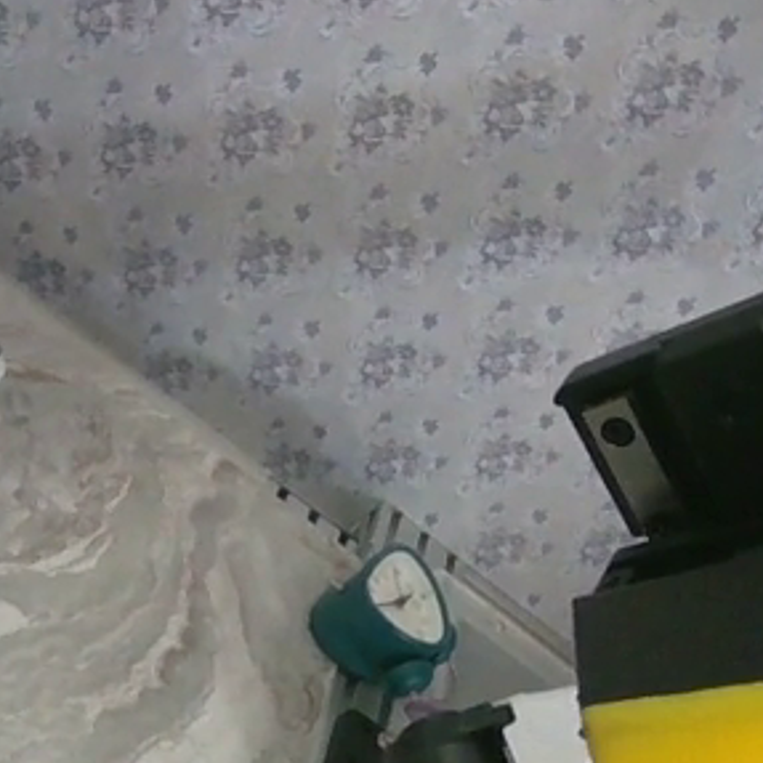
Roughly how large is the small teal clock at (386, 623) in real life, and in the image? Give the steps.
True span ≈ 8.8 cm
Opposite edges: (350, 577), (431, 679)
Span in the image = √((431 − 350)² + (679 − 577)²) = 130 px
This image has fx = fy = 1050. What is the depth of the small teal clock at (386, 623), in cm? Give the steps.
Depth = focal length × true span / span in the image = 1050 × 8.8 / 130 = 71.1 cm
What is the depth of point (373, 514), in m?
0.842
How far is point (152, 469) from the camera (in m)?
0.690
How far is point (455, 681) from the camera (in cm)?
77.7
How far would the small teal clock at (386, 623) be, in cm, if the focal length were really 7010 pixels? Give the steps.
Depth = focal length × true span / span in the image = 7010 × 8.8 / 130 = 474.5 cm
